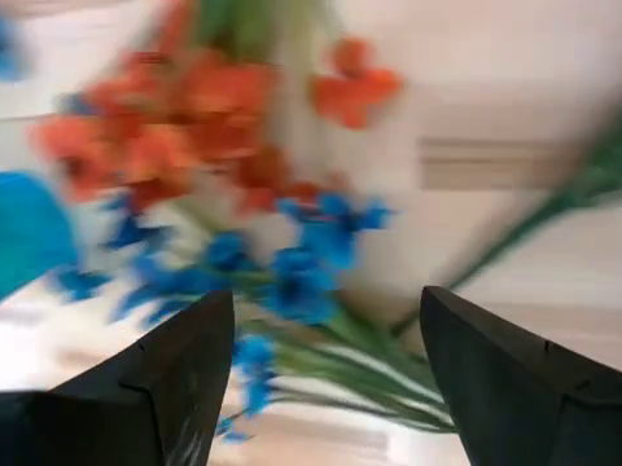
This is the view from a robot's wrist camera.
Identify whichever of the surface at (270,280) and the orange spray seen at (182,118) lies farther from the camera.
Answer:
The surface at (270,280)
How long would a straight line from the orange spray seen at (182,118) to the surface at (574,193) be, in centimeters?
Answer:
17.0 centimeters
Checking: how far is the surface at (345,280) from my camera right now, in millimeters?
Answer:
217 millimeters
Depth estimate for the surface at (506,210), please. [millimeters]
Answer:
183 millimeters
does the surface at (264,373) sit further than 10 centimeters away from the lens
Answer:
Yes
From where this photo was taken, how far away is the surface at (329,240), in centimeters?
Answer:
20.6 centimeters
